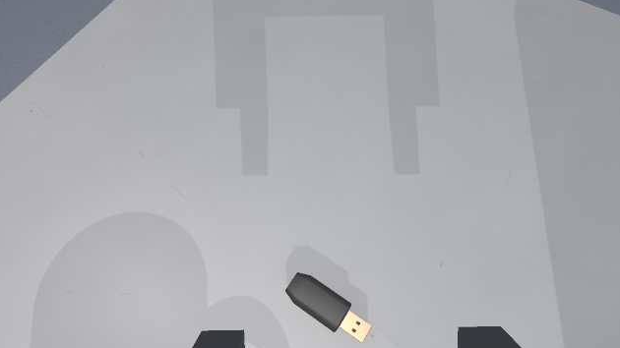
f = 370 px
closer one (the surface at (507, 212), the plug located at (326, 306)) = plug located at (326, 306)
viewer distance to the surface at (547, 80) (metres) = 0.224
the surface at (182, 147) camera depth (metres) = 0.212
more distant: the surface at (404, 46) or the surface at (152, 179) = surface at (404, 46)
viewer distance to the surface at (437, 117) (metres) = 0.215
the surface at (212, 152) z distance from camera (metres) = 0.210
